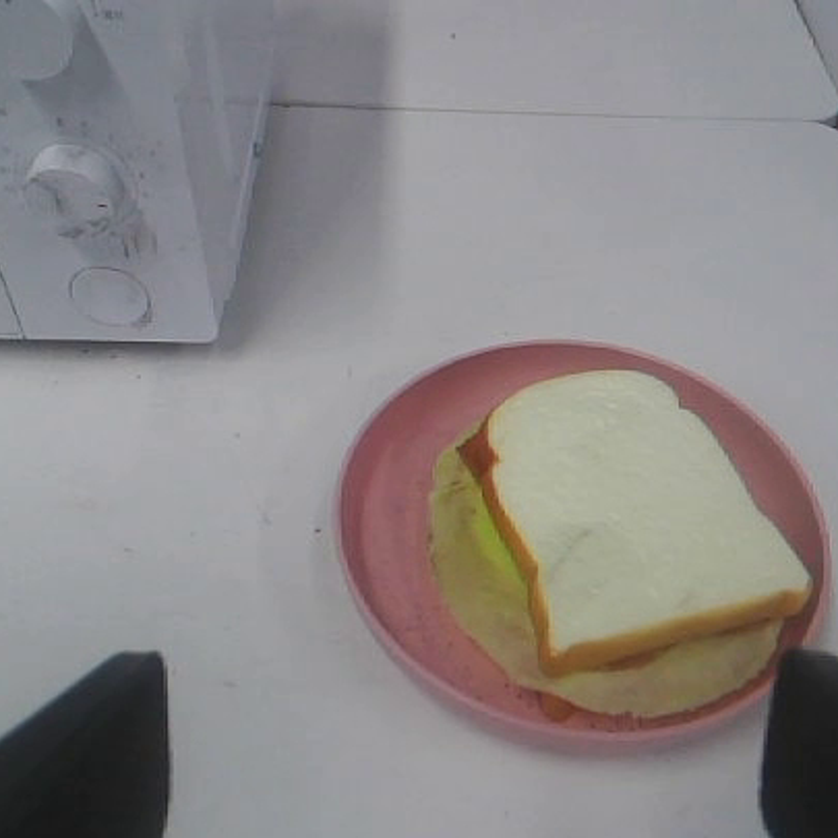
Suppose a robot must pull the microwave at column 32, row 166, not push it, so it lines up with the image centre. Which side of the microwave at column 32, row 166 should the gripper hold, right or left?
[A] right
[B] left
[A] right
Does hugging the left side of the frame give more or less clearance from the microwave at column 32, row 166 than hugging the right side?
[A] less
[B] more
[A] less
